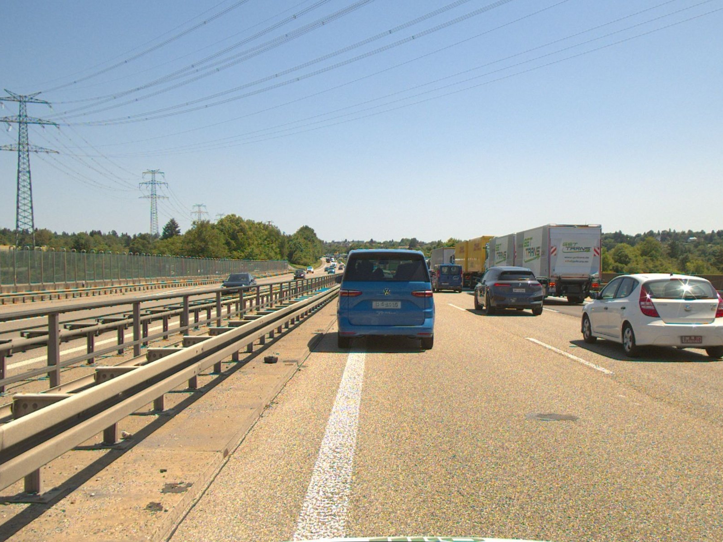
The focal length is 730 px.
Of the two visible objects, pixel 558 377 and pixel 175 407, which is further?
pixel 558 377

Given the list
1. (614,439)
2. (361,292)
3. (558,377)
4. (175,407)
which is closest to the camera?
(614,439)

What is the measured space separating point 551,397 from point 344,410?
2.61 meters

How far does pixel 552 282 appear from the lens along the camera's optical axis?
34.3 m

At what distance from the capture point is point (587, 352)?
13785 mm

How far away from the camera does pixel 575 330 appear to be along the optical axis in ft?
62.2

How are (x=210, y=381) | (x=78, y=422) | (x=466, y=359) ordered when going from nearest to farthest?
(x=78, y=422)
(x=210, y=381)
(x=466, y=359)

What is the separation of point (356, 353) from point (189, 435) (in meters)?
7.14

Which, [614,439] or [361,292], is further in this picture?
[361,292]

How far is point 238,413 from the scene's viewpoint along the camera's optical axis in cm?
734

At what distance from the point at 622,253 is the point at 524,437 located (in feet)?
96.6

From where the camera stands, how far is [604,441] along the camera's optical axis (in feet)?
21.1

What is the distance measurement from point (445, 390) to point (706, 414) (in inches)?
120

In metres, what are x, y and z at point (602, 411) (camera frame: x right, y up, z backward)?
(2.62, -1.47, -7.88)

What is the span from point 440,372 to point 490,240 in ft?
132

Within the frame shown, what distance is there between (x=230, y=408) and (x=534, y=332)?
12161mm

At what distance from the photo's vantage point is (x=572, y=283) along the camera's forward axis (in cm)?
3520

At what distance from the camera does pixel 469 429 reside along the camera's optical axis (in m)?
7.02

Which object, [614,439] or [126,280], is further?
[126,280]

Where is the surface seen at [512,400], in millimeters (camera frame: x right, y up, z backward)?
(1792, -1468, -8631)

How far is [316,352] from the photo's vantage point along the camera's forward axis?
13294 millimetres

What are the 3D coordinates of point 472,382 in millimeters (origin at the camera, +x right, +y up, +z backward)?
(1518, -1453, -9907)

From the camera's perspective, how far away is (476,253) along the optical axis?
2279 inches
